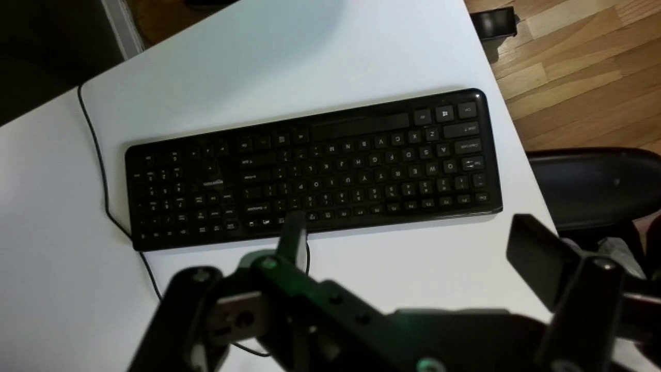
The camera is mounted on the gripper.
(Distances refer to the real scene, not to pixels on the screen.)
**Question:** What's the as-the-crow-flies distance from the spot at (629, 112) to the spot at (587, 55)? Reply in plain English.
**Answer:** Between the spot at (629, 112) and the spot at (587, 55), the distance is 7.6 in.

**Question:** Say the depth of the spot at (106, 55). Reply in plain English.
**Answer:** The range from the camera to the spot at (106, 55) is 46.2 in.

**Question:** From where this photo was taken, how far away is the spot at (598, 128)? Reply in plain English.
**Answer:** Seen from the camera, the spot at (598, 128) lies at a depth of 41.9 in.

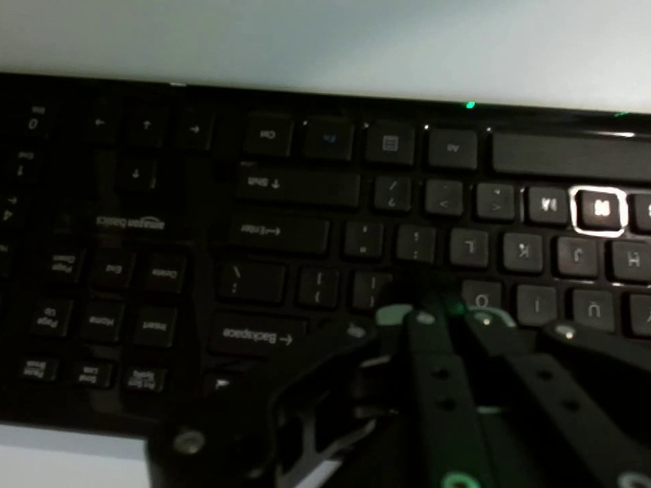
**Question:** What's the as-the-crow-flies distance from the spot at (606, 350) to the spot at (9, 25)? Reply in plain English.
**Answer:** Between the spot at (606, 350) and the spot at (9, 25), the distance is 10.6 in.

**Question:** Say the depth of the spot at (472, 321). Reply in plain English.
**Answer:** The range from the camera to the spot at (472, 321) is 5.0 in.

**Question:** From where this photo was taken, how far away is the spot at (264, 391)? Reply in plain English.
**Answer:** Seen from the camera, the spot at (264, 391) lies at a depth of 3.9 in.

